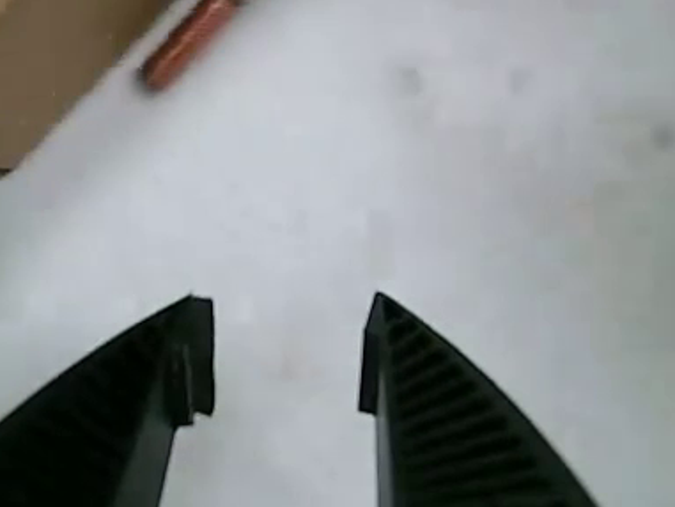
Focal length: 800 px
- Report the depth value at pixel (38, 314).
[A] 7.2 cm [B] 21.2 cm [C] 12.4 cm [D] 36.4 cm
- B
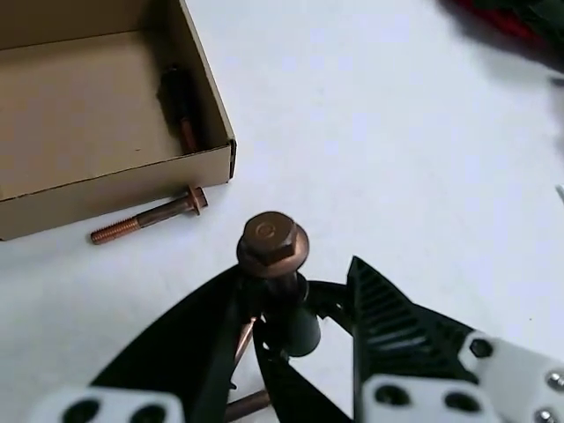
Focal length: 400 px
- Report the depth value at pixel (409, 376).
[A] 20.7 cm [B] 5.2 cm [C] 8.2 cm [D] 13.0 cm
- C
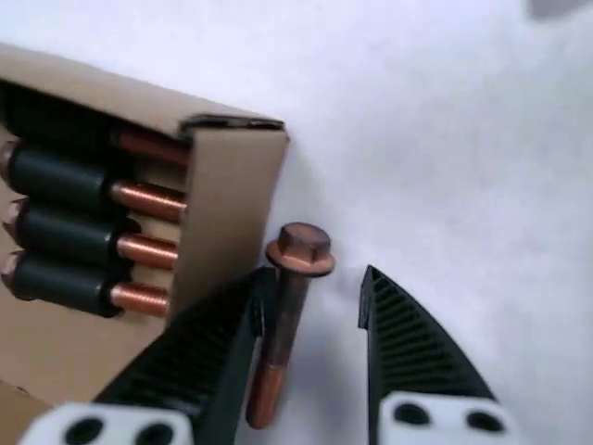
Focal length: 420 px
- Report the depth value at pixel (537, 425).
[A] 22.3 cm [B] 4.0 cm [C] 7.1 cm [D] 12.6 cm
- D
